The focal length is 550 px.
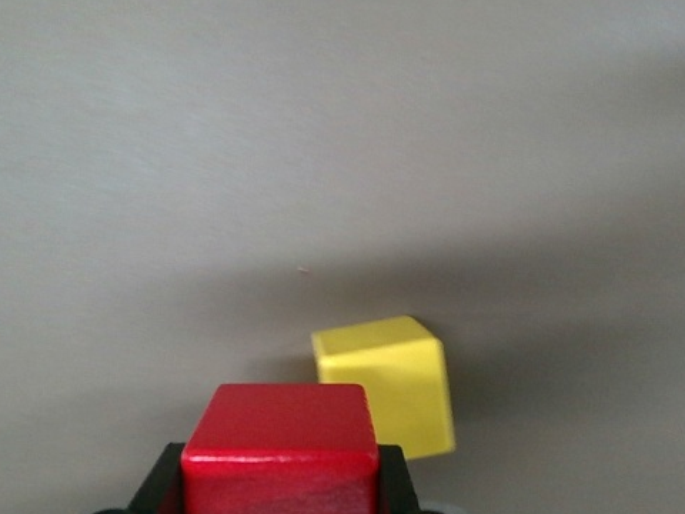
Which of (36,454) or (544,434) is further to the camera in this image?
(544,434)

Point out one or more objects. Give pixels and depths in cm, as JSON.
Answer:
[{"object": "red block", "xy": [280, 494], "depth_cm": 13.4}]

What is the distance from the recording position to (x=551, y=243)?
27.9 cm

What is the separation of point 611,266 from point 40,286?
279 mm

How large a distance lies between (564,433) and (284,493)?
20.5 centimetres

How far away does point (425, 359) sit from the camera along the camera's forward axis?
235 millimetres

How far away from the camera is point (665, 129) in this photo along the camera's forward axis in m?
0.28

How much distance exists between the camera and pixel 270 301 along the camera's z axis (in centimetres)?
26.6

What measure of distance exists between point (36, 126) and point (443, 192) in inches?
7.56

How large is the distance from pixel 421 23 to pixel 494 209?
9.5 cm

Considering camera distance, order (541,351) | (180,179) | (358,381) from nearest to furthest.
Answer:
1. (358,381)
2. (180,179)
3. (541,351)

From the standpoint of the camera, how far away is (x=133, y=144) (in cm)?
25.2

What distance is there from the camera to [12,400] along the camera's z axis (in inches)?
10.05

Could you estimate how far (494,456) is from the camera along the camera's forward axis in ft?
0.94

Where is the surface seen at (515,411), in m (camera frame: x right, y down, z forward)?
(0.088, 0.079, 0.285)

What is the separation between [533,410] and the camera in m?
0.29

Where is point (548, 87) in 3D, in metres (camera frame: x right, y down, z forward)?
(0.099, -0.082, 0.272)

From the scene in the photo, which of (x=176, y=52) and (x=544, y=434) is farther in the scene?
(x=544, y=434)
